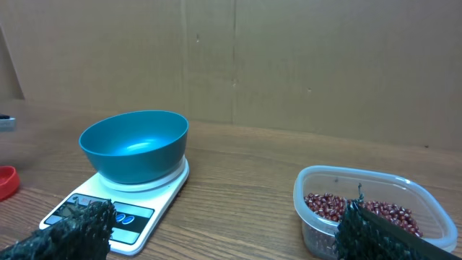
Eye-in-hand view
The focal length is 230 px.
To get my fingers lined up with the light blue bowl located at <133, 144>, which way and how far do I move sideways? Reply in plain English.
Answer:
Just about 18.5 centimeters to the left.
Give the distance from the end effector fingertips to the white scale located at <141, 201>. Reply in plain English.
Answer:
Distance is 28.8 centimeters.
How far ahead along the tool axis is the light blue bowl located at <133, 144> from the TCP? Reply in plain English.
Answer:
32.3 centimeters ahead.
